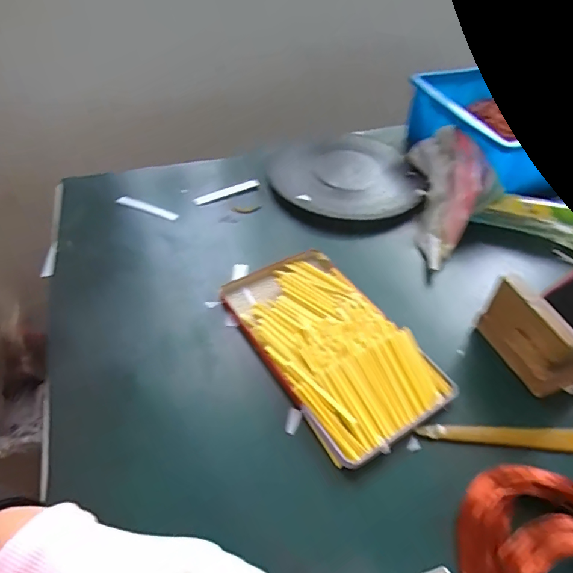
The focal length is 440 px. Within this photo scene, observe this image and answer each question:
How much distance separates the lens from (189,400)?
0.36 m

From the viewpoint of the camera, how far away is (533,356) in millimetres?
355

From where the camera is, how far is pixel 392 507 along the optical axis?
30.3 centimetres

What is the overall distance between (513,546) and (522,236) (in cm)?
34.4

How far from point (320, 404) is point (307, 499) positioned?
0.07 m

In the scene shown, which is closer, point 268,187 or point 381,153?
point 268,187

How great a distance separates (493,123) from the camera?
1.942 feet

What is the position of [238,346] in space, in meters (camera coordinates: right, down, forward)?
(-0.043, 0.054, 0.390)

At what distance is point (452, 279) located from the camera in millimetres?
462

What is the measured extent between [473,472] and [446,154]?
1.228 ft

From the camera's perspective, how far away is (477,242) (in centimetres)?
50.6

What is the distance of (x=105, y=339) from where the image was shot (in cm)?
38.8

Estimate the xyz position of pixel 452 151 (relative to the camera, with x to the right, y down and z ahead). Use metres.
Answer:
(0.201, -0.163, 0.533)

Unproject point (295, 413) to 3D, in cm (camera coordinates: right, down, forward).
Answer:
(0.7, 10.1, 34.9)

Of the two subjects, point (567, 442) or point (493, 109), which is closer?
point (567, 442)

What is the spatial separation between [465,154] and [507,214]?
8.7 cm

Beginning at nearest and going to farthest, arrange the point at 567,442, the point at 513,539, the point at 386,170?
the point at 513,539 → the point at 567,442 → the point at 386,170

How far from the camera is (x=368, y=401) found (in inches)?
13.33

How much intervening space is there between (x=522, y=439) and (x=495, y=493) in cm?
5.7

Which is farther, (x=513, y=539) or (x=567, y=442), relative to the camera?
(x=567, y=442)

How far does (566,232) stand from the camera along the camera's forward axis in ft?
1.60

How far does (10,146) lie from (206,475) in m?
0.57

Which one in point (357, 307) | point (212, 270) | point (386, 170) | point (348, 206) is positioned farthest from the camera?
point (386, 170)
